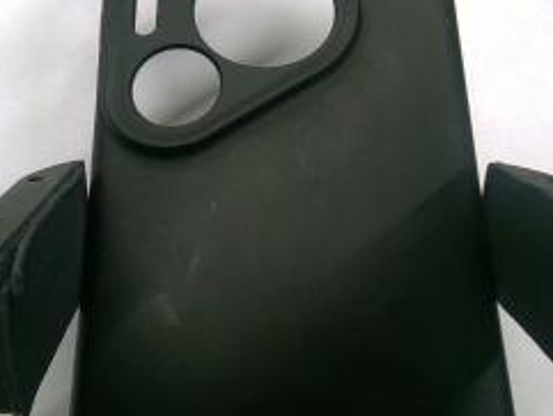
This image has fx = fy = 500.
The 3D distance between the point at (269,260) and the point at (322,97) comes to 1.3 inches.
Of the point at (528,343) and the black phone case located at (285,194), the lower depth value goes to the black phone case located at (285,194).
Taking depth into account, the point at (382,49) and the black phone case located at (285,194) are 1.4 inches apart.
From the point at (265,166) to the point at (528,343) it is 3.2 inches.
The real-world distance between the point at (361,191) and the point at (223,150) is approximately 1.0 inches.
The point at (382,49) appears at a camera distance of 3.9 inches.
